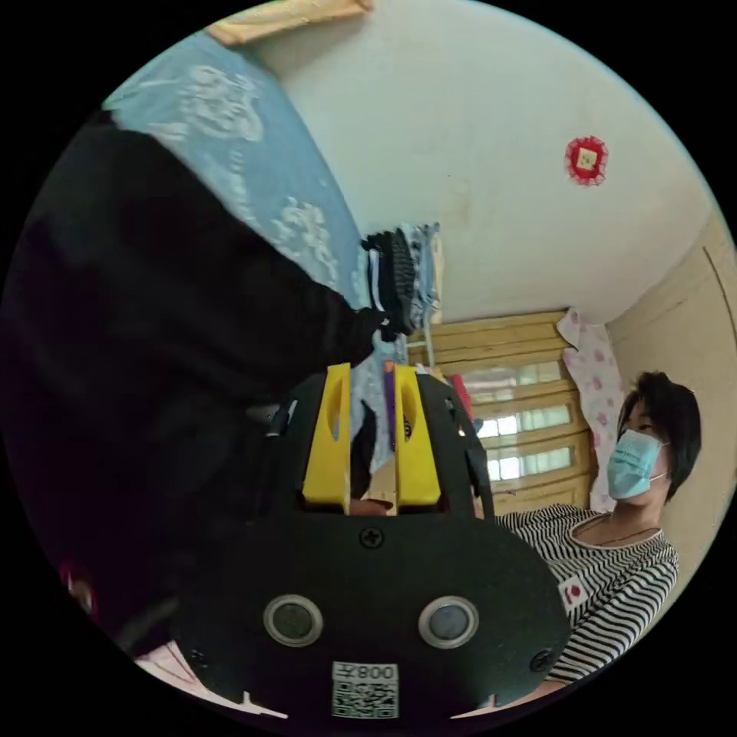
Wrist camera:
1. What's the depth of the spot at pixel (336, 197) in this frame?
About 64.6cm.
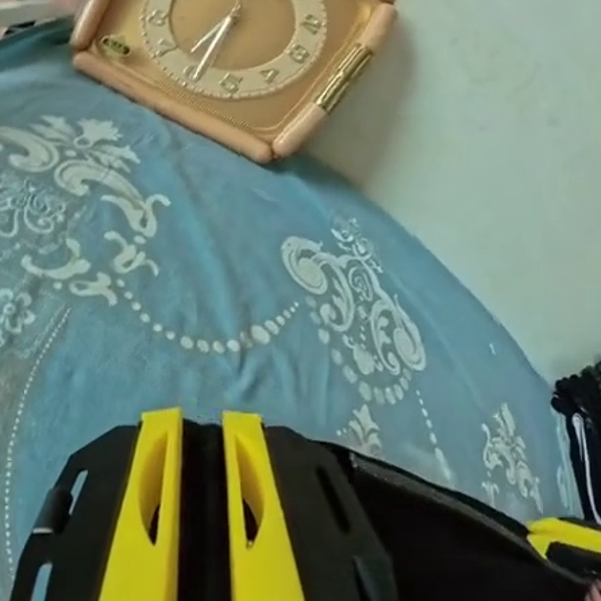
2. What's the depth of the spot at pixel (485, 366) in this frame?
About 73.3cm.
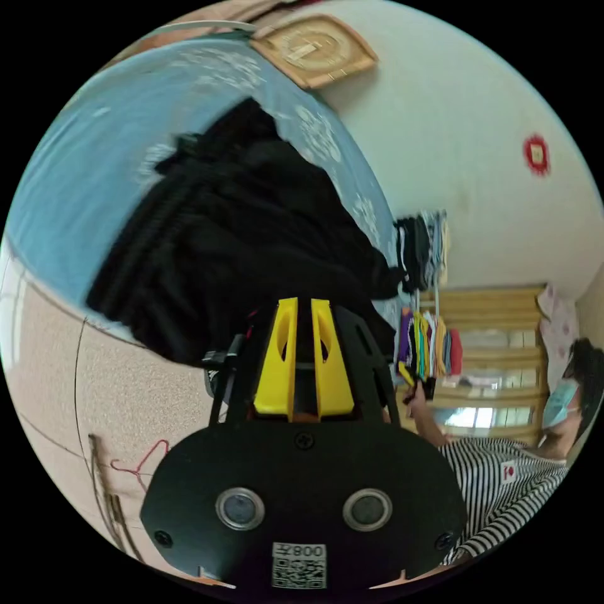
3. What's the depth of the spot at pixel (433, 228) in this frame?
About 84.8cm.
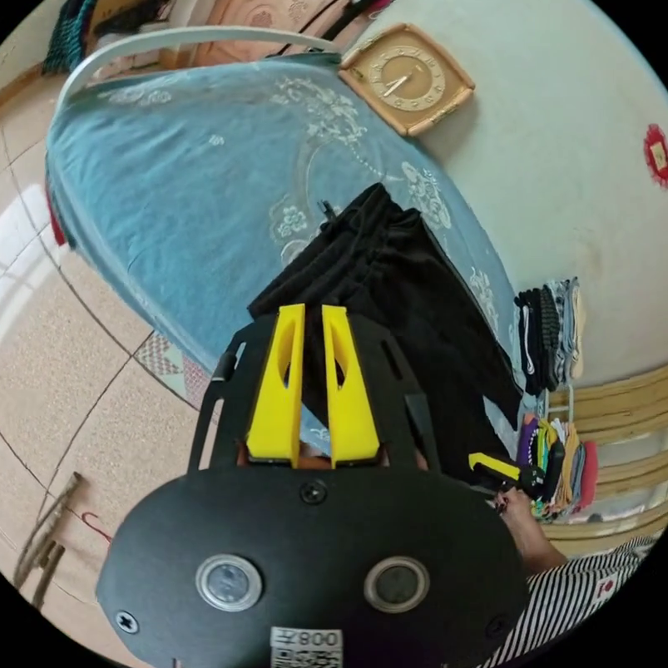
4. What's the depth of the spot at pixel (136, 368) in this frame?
About 61.8cm.
